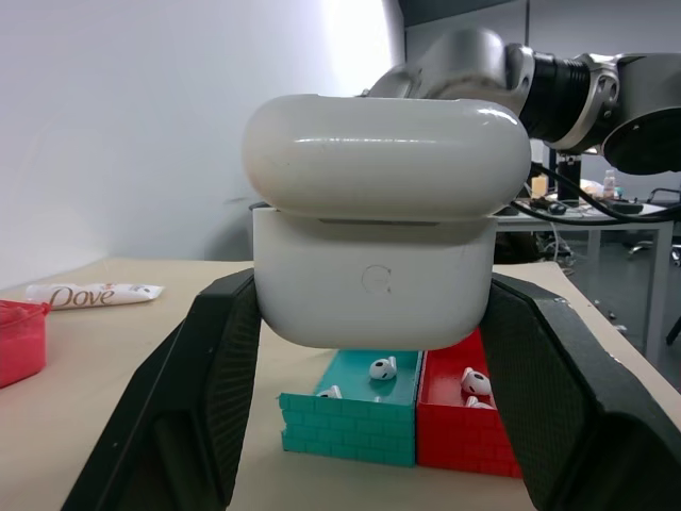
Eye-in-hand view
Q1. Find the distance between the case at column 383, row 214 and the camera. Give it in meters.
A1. 0.077 meters

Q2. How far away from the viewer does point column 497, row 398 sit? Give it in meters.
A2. 0.086 meters

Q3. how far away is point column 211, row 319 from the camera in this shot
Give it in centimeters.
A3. 7.4 centimeters

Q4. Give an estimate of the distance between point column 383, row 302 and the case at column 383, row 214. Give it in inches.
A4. 0.8 inches

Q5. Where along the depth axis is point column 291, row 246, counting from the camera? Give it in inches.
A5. 3.4 inches

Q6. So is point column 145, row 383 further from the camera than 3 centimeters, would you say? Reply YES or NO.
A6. YES

